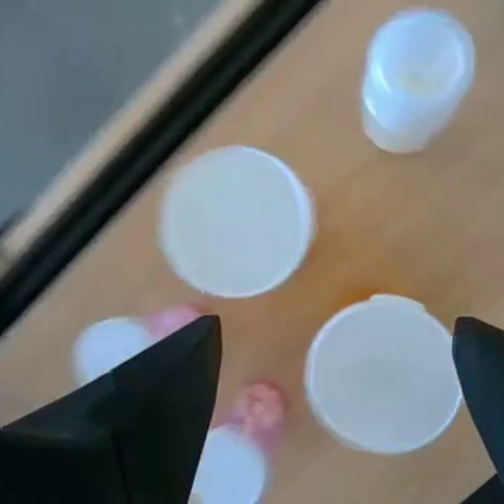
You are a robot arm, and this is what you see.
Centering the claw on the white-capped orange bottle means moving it 1.5 centimeters right and 2.2 centimeters down.
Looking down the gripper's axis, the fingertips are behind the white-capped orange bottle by 1.5 centimeters.
